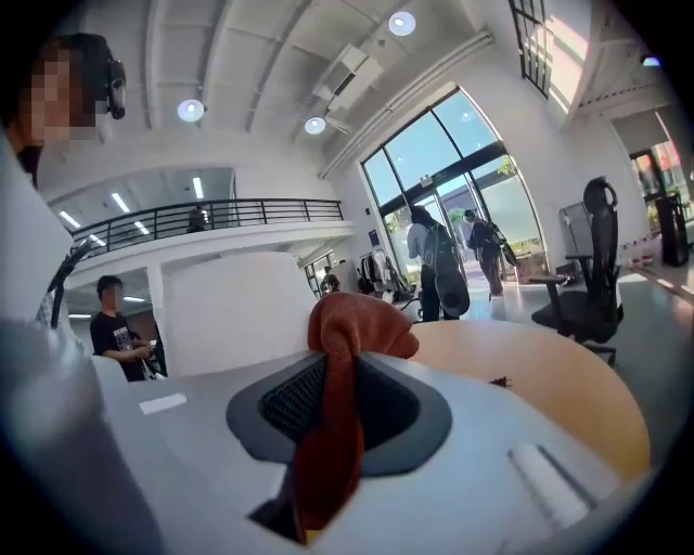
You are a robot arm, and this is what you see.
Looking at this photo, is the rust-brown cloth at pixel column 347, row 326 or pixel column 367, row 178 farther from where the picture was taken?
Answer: Pixel column 367, row 178 is more distant.
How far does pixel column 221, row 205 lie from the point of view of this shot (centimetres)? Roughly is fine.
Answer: That's 324 cm.
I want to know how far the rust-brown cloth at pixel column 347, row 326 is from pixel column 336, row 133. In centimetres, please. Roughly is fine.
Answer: That's roughly 566 cm.
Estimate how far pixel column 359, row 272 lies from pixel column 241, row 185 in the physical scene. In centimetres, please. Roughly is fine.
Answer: Around 396 cm.
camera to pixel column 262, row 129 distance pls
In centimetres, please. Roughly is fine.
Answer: Roughly 370 cm.
